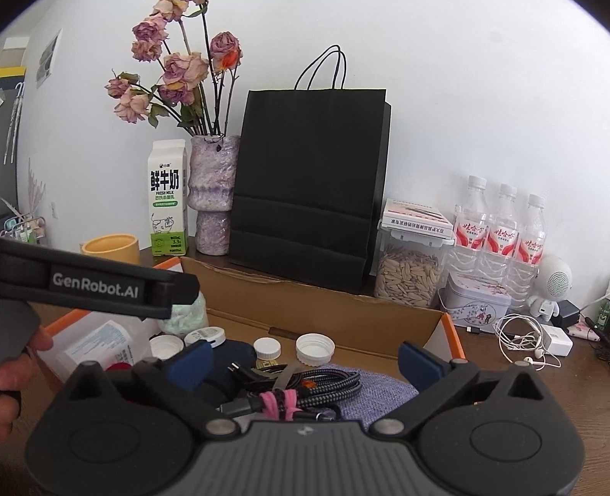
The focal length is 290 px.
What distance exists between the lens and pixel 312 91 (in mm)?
425

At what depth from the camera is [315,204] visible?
45.8 cm

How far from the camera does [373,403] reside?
0.525 ft

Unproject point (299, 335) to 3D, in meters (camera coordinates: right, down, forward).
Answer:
(-0.006, 0.102, 0.324)

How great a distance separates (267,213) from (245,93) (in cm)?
30.2

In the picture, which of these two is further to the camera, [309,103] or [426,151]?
[426,151]

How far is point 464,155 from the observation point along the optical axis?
0.443 meters

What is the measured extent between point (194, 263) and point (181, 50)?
0.638m

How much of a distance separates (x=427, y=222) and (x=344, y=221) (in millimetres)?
133

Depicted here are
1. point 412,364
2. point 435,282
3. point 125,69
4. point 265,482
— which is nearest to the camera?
point 265,482

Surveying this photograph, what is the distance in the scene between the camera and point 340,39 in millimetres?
468

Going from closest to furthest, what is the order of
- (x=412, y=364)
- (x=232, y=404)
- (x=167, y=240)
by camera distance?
(x=412, y=364) < (x=232, y=404) < (x=167, y=240)

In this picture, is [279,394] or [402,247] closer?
[279,394]

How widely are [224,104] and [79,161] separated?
86.1 cm

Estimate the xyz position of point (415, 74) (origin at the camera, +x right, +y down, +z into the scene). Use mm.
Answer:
(205, -331, 438)

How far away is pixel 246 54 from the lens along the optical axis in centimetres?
54.2

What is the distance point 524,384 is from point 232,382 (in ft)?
0.661

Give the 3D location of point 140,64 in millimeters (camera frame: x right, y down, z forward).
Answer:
(-527, -613, 675)

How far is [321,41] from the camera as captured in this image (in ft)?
1.582

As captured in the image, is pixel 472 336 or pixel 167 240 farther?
pixel 167 240

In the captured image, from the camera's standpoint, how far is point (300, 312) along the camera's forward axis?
0.317 metres

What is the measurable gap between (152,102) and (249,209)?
318 mm

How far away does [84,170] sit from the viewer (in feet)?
2.954
